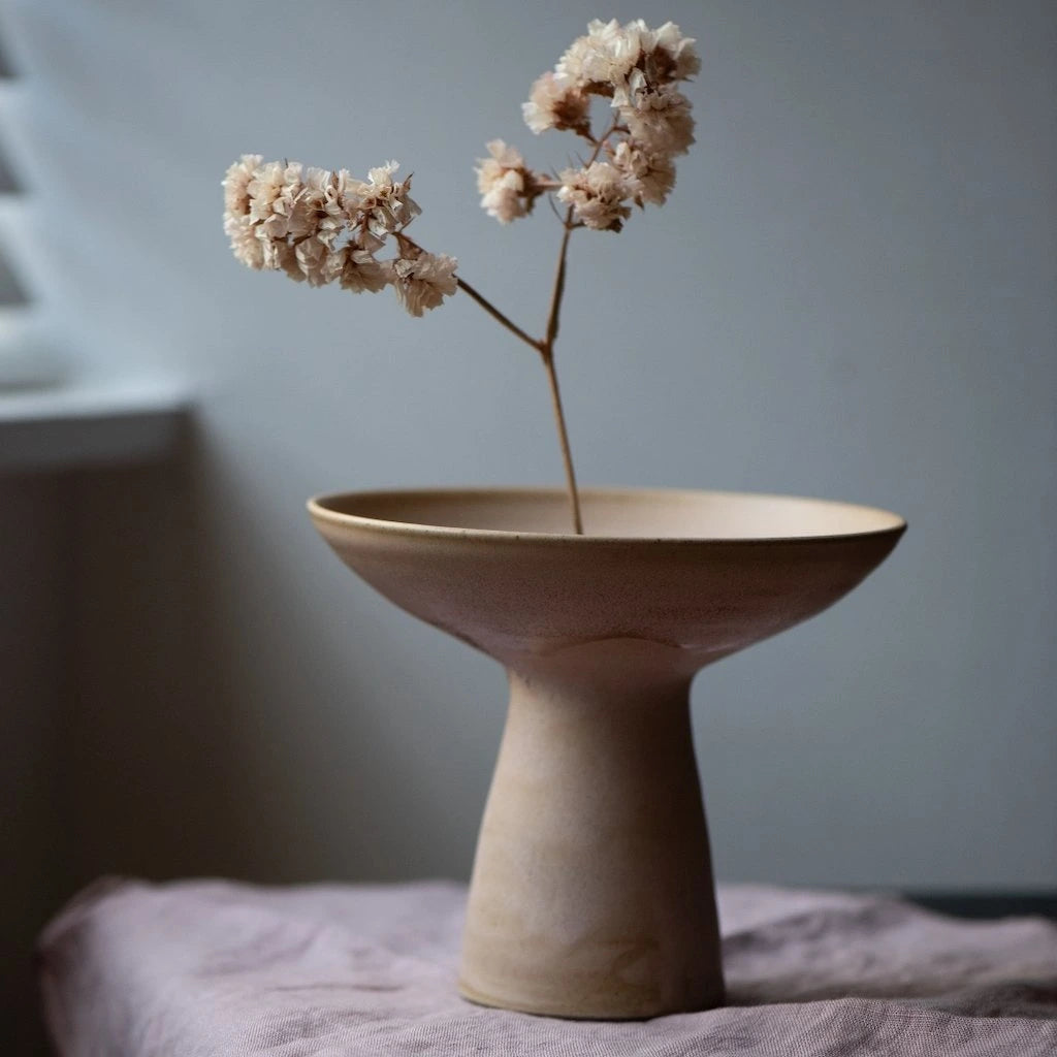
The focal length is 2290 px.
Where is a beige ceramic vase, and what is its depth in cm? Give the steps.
Location: (601, 709)
Endpoints: (583, 1014), (613, 493)
Apparent span = √((613 - 583)² + (1014 - 493)²) = 522 px
Real span ≈ 12.2 cm
Depth = focal length × real span / apparent span = 2290 × 12.2 / 522 = 53.5 cm
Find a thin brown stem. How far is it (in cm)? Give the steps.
Location: (552, 338)
Endpoints: (577, 534), (593, 140)
Apparent span = √((593 - 577)² + (534 - 140)²) = 394 px
Real span ≈ 9.4 cm
Depth = focal length × real span / apparent span = 2290 × 9.4 / 394 = 54.6 cm
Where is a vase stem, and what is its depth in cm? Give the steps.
Location: (595, 842)
Endpoints: (587, 1017), (604, 643)
Apparent span = √((604 - 587)² + (1017 - 643)²) = 374 px
Real span ≈ 8.8 cm
Depth = focal length × real span / apparent span = 2290 × 8.8 / 374 = 53.9 cm
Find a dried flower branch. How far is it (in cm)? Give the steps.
Location: (508, 188)
Endpoints: (258, 268), (690, 107)
Apparent span = √((690 - 258)² + (268 - 107)²) = 461 px
Real span ≈ 10.3 cm
Depth = focal length × real span / apparent span = 2290 × 10.3 / 461 = 51.2 cm
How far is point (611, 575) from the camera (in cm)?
49.6
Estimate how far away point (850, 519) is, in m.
0.570
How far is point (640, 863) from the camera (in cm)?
53.5
